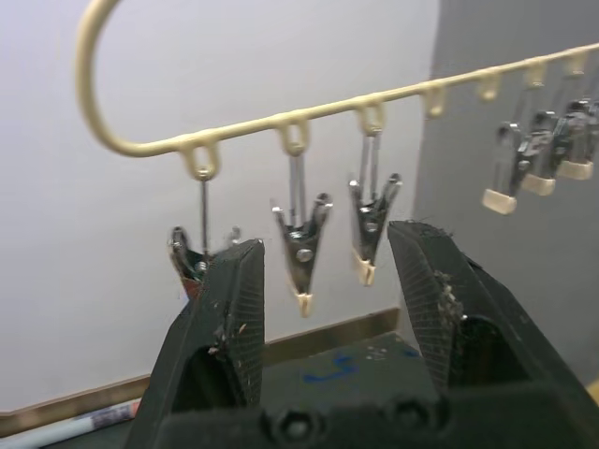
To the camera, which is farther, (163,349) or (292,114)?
(292,114)

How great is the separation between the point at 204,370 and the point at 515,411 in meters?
0.048

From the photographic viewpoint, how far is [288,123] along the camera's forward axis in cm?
16.3

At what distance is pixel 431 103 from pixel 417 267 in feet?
0.477

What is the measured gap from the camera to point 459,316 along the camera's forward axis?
0.065 m

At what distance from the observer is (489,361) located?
6.6 cm

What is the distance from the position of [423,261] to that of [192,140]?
0.110m

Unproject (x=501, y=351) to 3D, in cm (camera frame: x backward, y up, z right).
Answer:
(-6.3, -2.2, 3.4)

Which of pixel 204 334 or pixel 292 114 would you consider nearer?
pixel 204 334

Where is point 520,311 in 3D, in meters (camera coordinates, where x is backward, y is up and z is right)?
(-0.067, -0.016, 0.040)

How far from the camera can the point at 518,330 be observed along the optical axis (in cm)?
6.4

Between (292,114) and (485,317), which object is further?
(292,114)

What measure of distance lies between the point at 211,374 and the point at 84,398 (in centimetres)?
102.3

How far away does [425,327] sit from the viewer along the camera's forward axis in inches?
3.08

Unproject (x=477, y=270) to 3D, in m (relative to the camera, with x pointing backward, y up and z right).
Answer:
(-0.075, -0.010, 0.036)

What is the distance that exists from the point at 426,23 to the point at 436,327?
3.029 feet

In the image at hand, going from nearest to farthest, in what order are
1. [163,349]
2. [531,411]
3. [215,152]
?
1. [531,411]
2. [163,349]
3. [215,152]

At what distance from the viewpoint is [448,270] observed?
0.073 metres

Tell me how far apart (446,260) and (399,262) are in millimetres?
22

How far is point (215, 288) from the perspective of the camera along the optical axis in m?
0.076

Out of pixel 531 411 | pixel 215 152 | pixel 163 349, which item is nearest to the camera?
pixel 531 411

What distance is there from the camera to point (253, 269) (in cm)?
8.9

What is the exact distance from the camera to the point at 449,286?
6.9 cm
